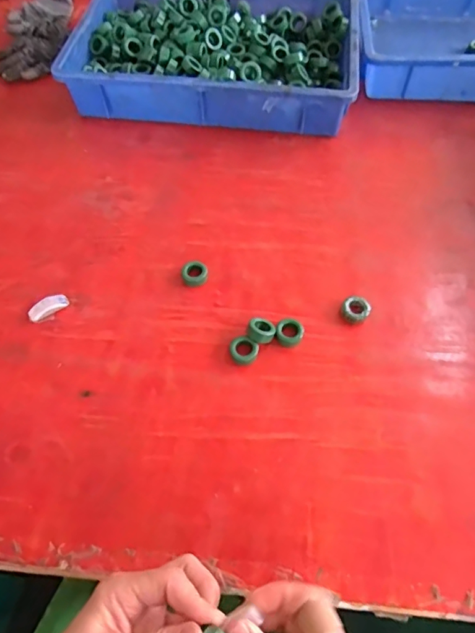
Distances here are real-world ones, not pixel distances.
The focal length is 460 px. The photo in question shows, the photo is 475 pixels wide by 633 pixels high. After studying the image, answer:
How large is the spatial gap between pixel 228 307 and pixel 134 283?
0.387ft

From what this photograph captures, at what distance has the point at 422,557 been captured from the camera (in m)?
0.405

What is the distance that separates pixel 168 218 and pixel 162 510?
0.364 m

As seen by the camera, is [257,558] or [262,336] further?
[262,336]

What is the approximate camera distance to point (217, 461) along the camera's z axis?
0.450 m

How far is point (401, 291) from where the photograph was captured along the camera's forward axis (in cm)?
54.6

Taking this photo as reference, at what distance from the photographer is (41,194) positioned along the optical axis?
0.641 m

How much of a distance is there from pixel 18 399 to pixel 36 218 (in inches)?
10.00

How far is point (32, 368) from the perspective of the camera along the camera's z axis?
0.509 meters

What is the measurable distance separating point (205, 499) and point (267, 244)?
0.315 metres

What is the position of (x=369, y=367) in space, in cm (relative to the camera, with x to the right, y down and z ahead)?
(14.4, 5.6, 50.1)

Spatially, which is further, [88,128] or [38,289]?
[88,128]

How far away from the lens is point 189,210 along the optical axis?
622 mm

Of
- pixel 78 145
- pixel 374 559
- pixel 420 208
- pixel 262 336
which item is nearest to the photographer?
pixel 374 559

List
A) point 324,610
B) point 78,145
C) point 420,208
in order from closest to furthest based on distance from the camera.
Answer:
point 324,610, point 420,208, point 78,145

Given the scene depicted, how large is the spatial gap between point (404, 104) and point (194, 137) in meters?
0.347

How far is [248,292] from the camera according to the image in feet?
1.805

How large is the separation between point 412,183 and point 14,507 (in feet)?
2.030

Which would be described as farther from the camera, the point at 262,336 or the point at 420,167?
the point at 420,167

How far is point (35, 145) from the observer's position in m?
0.698

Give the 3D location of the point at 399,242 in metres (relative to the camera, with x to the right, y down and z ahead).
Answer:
(0.206, -0.094, 0.584)

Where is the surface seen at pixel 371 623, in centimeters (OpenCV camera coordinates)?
(30.7, 70.1, 105.0)

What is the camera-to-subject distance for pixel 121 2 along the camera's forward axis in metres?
0.814
